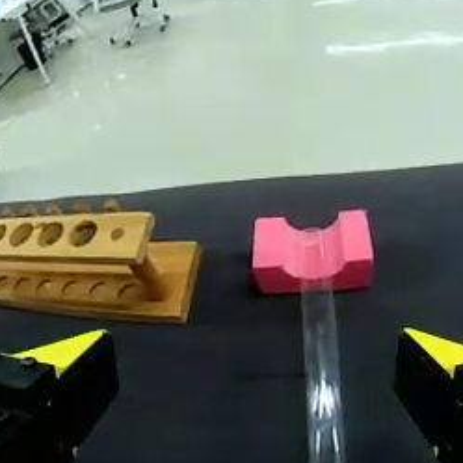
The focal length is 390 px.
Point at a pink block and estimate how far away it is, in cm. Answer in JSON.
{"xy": [283, 257], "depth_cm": 25.6}
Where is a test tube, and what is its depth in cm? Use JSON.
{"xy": [320, 346], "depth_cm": 24.0}
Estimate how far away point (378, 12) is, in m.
2.631
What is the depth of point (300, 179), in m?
0.355
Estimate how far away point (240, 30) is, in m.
2.720
